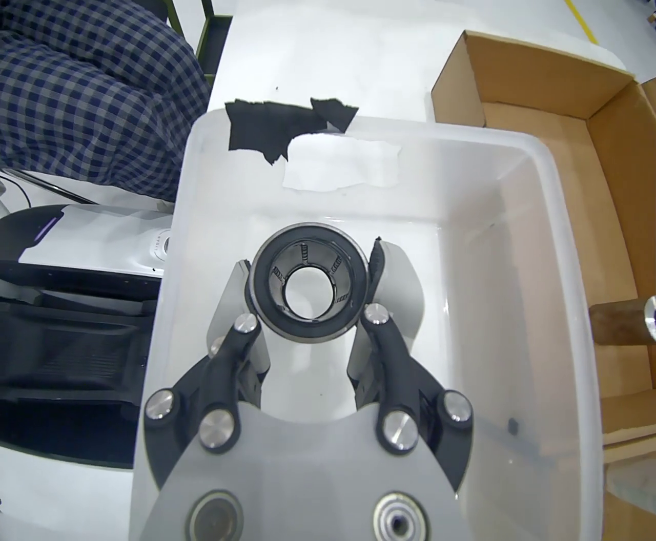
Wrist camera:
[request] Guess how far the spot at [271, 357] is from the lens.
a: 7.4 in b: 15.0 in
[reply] a
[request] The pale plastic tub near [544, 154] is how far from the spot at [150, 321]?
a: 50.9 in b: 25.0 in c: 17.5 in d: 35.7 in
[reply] b
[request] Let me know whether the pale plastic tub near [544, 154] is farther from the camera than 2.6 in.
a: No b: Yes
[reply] b
